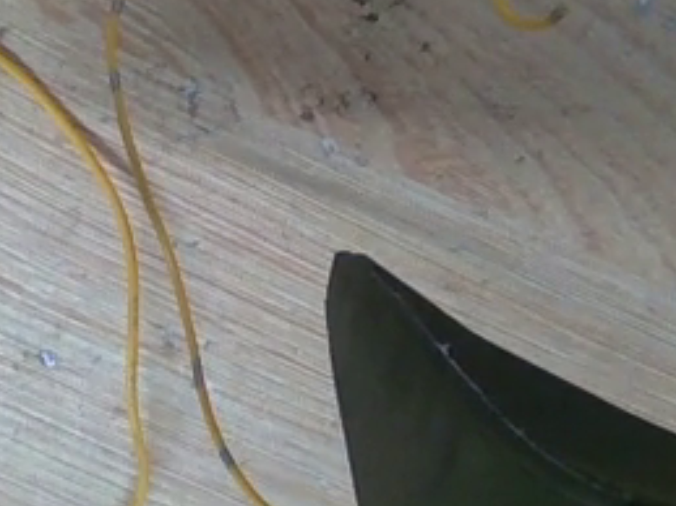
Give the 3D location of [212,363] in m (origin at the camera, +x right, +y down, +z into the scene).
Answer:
(-0.024, 0.021, 0.194)

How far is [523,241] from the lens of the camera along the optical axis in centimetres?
18.9

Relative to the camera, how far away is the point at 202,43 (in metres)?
0.17

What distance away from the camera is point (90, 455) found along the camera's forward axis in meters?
0.20

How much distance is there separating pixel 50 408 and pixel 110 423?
0.01 meters

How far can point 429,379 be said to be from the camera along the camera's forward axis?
0.329 ft

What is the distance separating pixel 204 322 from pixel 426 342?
0.289 ft

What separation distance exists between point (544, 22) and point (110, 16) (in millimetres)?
72

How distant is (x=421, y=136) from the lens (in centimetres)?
18.0

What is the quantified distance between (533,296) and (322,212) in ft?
0.13

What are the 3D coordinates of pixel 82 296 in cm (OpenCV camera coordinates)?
(-4.8, 0.8, 18.8)

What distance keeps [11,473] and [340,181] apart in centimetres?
8.8

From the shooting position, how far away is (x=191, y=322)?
19.1 cm

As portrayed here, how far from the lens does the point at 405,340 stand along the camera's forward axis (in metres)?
0.11

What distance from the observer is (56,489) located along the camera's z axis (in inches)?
7.98

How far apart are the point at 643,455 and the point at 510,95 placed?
10.4 cm

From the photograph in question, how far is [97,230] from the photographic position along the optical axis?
18.3 cm

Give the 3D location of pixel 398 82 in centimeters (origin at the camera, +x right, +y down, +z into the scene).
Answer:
(1.0, -2.9, 17.6)
